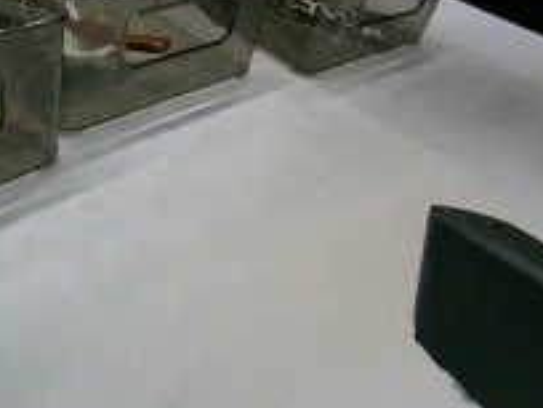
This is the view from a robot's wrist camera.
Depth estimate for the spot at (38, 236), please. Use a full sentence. The spot at (38, 236) has a depth from the camera of 9.2 inches.
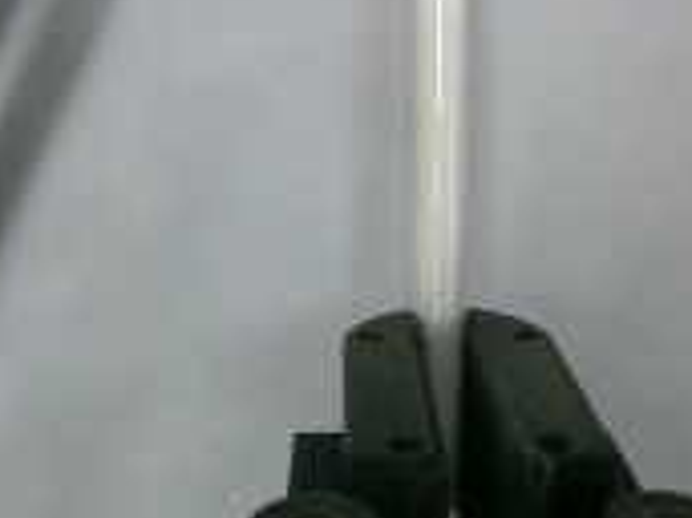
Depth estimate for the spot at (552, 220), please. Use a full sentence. The spot at (552, 220) has a depth from the camera of 4.5 inches.
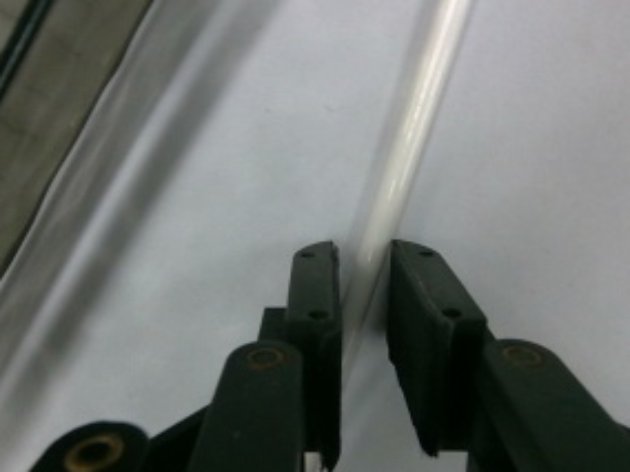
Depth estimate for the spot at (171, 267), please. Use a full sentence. The spot at (171, 267) has a depth from the camera of 4.3 inches.
